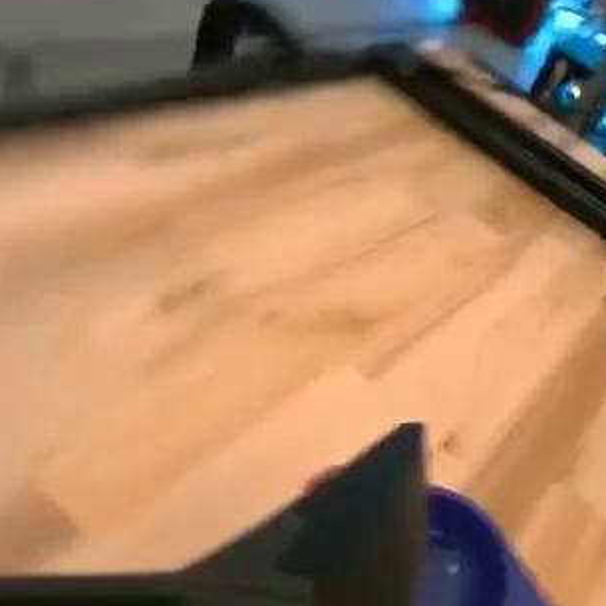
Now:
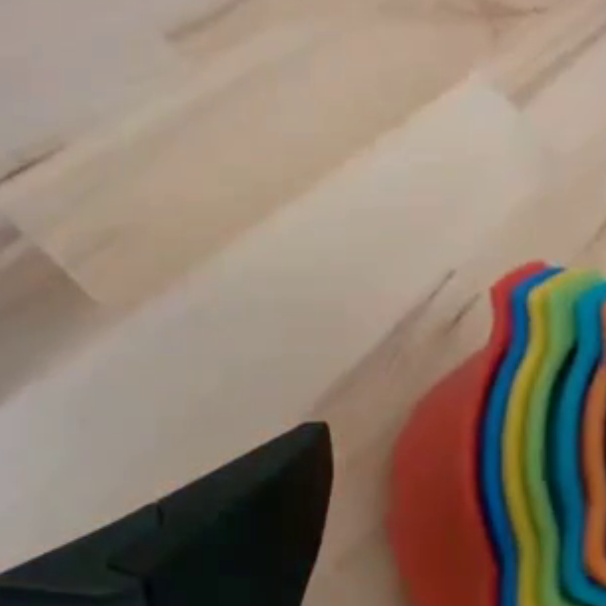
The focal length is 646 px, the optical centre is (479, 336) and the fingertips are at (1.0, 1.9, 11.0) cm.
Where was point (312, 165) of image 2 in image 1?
[222, 437]
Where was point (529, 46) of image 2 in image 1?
[381, 339]
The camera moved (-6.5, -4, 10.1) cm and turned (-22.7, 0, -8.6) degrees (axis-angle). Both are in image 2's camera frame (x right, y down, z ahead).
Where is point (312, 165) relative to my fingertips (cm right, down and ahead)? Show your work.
In image 1: (222, 437)
Lens distortion: small
Corrected for the turn = (222, 437) rotated by (22.7, 0, 8.6) degrees = (222, 137)
Disparity in x = 222 − 312 = -90 px
Pixels from centre = 222 − 479 = -257 px
Depth = (focal length × move right − pixels from centre × move ahead) / disparity = (646 × (-6.5) − (-257) × 10.1) / (-90) = (-4199 − (-2595.7)) / (-90) = -1603.3 / (-90) = 17.8 cm
Right of the camera = (x − centre x) × depth / focal length = (312 − 479) × 17.8 / 646 = -4.6 cm
Down from the camera = (y − centre y) × depth / focal length = (165 − 336) × 17.8 / 646 = -4.7 cm
From the fingertips = (right, down, depth) − fingertips = (-4.6, -4.7, 17.8) − (1.0, 1.9, 11.0) = (-5.6, -6.6, 6.8) cm
Would the fingertips close on that exact spot? no
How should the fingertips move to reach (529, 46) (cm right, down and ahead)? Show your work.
In image 1: (381, 339)
Lens distortion: small
Corrected for the turn = (381, 339) rotated by (22.7, 0, 8.6) degrees = (394, 54)
Disparity in x = 394 − 529 = -135 px
Pixels from centre = 394 − 479 = -85 px
Depth = (focal length × move right − pixels from centre × move ahead) / disparity = (646 × (-6.5) − (-85) × 10.1) / (-135) = (-4199 − (-858.5)) / (-135) = -3340.5 / (-135) = 24.7 cm
Right of the camera = (x − centre x) × depth / focal length = (529 − 479) × 24.7 / 646 = 1.9 cm
Down from the camera = (y − centre y) × depth / focal length = (46 − 336) × 24.7 / 646 = -11.1 cm
From the fingertips = (right, down, depth) − fingertips = (1.9, -11.1, 24.7) − (1.0, 1.9, 11.0) = (0.9, -13.0, 13.7) cm
Would the fingertips close on that exact spot? no
